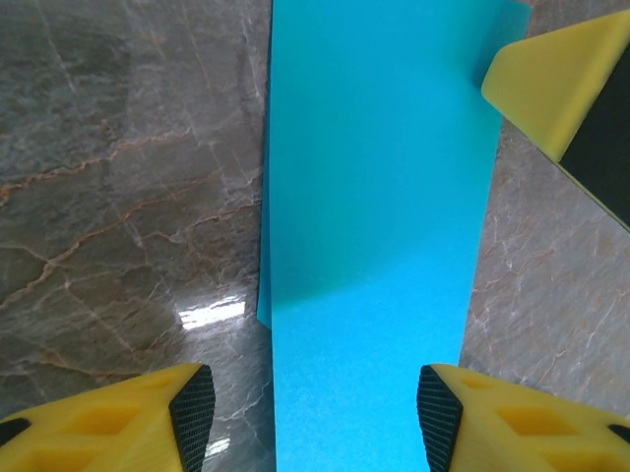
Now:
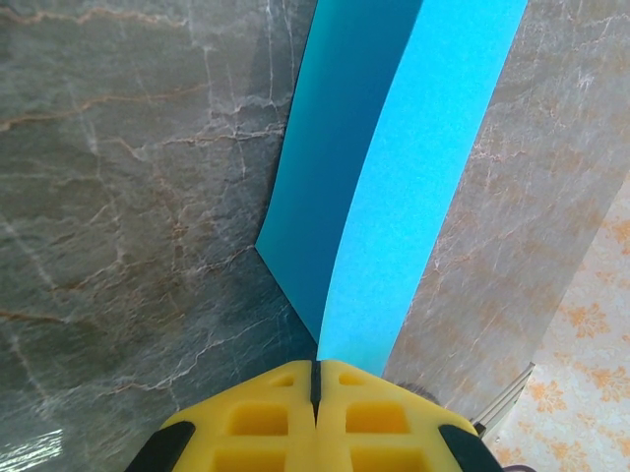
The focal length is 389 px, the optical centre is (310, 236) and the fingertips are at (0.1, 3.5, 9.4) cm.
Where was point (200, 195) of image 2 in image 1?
[233, 257]
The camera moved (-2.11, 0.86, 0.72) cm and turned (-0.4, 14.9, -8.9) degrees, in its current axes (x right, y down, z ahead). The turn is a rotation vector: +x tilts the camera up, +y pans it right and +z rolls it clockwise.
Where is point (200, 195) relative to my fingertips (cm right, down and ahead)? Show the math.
Same point in image 1: (233, 257)
Lens distortion: small
Corrected for the turn = (233, 257) rotated by (0.4, -14.9, 8.9) degrees = (117, 234)
Disparity in x = 117 - 200 = -83 px
Pixels from centre = 117 - 310 = -193 px
Depth = (focal length * move right - pixels from centre * move ahead) / disparity = (389 * (-2.11) - (-193) * 0.72) / (-83) = (-820.79 - (-138.96)) / (-83) = -681.83 / (-83) = 8.2 cm
Right of the camera = (x - centre x) * depth / focal length = (200 - 310) * 8.2 / 389 = -2.3 cm
Down from the camera = (y - centre y) * depth / focal length = (195 - 236) * 8.2 / 389 = -0.9 cm
Offset = (right, down, depth) - fingertips = (-2.3, -0.9, 8.2) - (0.1, 3.5, 9.4) = (-2.4, -4.4, -1.2) cm
Between the fingers? no
